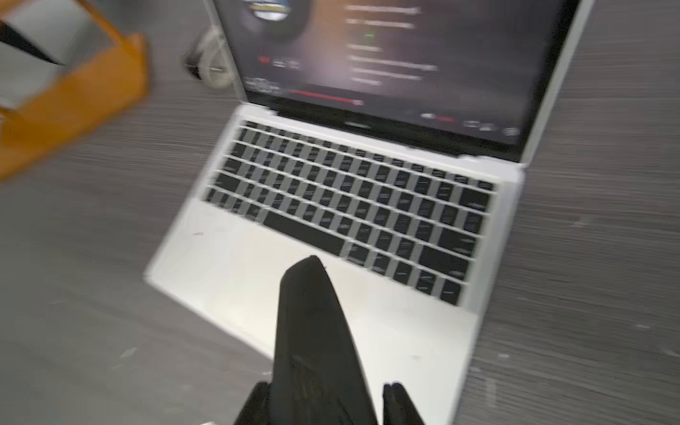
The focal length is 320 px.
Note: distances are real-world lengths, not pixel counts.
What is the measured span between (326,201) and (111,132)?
1.156 ft

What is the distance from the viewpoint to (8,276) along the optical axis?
0.401 m

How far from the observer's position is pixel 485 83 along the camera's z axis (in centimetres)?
23.2

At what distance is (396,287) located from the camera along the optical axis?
26.0 cm

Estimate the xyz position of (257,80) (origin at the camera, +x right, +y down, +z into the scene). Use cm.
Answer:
(-8.9, -13.2, 34.6)

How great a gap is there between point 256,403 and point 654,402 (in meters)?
0.253

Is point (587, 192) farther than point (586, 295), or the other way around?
point (587, 192)

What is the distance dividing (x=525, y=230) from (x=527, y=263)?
0.081ft

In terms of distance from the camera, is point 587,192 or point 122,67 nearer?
point 587,192

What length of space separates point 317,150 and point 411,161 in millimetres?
96

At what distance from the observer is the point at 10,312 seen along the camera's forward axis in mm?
377

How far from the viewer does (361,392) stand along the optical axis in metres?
0.082

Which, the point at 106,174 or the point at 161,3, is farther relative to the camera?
the point at 161,3

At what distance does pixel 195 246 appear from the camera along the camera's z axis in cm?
33.1

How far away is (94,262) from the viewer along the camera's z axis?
367 mm

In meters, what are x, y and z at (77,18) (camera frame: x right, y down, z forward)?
(-0.481, -0.331, 0.585)

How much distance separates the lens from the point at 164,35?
0.500 m

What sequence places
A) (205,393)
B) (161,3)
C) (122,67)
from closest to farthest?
1. (205,393)
2. (122,67)
3. (161,3)

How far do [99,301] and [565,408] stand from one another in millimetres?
430

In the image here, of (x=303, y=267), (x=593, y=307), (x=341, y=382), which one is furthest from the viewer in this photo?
(x=593, y=307)

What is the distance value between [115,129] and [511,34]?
1.604 feet

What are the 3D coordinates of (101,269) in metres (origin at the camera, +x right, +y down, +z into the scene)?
(-0.271, 0.061, 0.361)

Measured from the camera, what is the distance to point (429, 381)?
0.751 ft
